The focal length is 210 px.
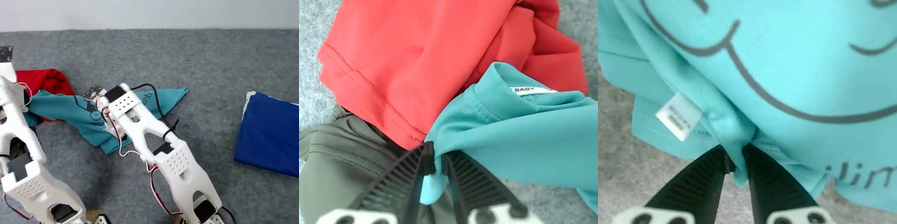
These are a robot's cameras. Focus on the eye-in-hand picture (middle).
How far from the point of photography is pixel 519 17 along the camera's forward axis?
13.8cm

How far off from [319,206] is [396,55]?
0.11 meters

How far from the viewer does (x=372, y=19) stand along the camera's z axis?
172 mm

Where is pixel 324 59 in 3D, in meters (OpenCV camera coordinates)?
(-0.111, -0.048, 0.191)

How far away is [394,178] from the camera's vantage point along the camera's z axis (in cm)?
9.5

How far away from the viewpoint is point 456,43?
0.13 metres

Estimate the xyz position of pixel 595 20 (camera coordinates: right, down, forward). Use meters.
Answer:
(0.125, -0.078, 0.177)

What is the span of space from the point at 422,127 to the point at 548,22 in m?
0.13

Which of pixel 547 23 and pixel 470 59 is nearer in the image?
pixel 470 59

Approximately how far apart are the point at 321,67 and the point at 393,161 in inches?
5.07

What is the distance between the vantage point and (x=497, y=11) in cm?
12.6

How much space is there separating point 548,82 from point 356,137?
5.86 inches

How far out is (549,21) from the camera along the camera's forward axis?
6.47 inches

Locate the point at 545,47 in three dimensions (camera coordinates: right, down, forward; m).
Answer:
(0.074, -0.050, 0.161)

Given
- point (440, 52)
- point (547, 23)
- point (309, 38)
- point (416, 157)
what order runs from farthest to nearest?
point (309, 38) > point (547, 23) > point (440, 52) > point (416, 157)

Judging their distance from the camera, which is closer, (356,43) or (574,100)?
(574,100)

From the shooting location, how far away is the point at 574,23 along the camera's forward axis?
0.587 feet

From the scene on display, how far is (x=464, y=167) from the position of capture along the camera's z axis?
0.10 meters

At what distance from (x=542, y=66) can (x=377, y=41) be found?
0.13 m

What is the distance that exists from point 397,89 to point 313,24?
13.7 centimetres

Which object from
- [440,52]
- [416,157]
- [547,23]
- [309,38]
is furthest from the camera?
[309,38]

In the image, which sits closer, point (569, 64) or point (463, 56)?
point (463, 56)

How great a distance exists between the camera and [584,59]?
0.593ft
